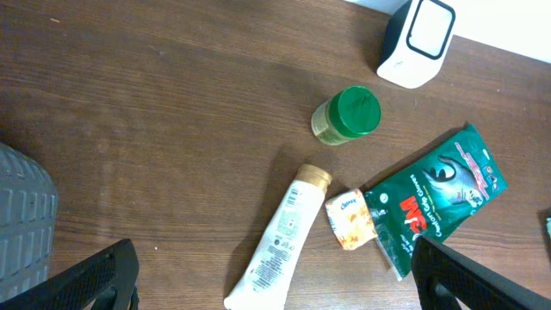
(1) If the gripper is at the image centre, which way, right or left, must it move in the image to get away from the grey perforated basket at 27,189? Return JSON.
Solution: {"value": "right"}
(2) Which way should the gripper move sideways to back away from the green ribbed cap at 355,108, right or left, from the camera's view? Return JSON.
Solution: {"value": "left"}
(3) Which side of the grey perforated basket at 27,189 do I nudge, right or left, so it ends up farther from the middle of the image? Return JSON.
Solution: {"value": "right"}
